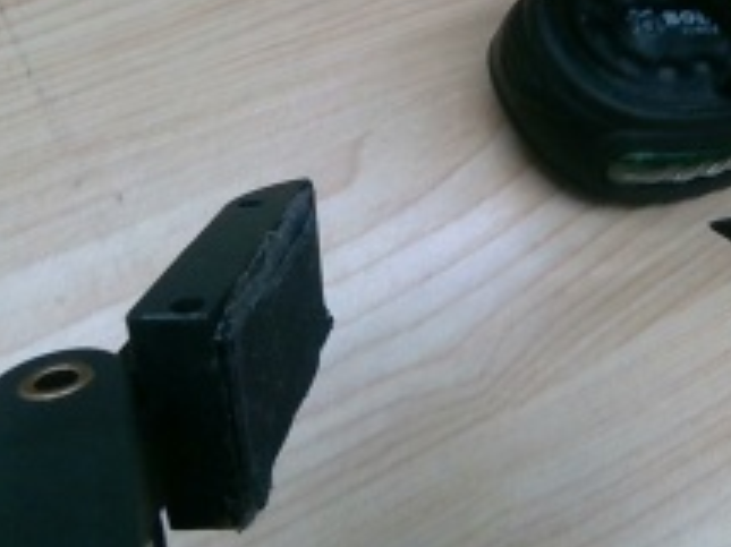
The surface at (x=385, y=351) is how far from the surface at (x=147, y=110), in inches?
Somewhere around 3.7 inches.
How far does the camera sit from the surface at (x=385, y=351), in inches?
About 6.9 inches from the camera.
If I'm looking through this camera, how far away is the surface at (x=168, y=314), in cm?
Approximately 7.5 centimetres.
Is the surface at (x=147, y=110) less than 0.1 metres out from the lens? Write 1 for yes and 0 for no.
0
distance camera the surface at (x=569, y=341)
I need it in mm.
It's about 175 millimetres away.
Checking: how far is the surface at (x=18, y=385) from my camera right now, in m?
Looks like 0.077 metres.
